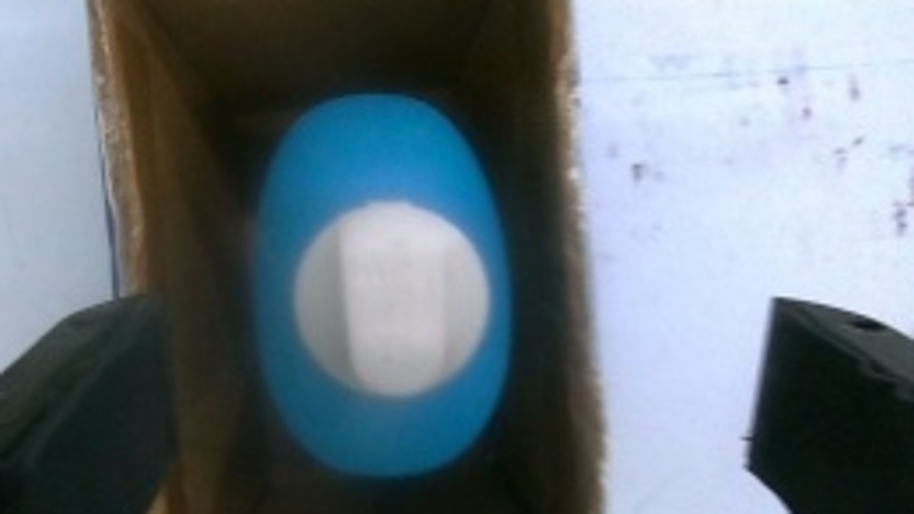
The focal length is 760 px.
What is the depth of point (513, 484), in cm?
22.9
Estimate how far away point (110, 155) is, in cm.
15.6
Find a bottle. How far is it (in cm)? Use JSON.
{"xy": [386, 291], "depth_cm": 12.2}
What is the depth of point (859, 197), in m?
0.328
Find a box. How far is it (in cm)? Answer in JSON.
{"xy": [169, 215], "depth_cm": 18.8}
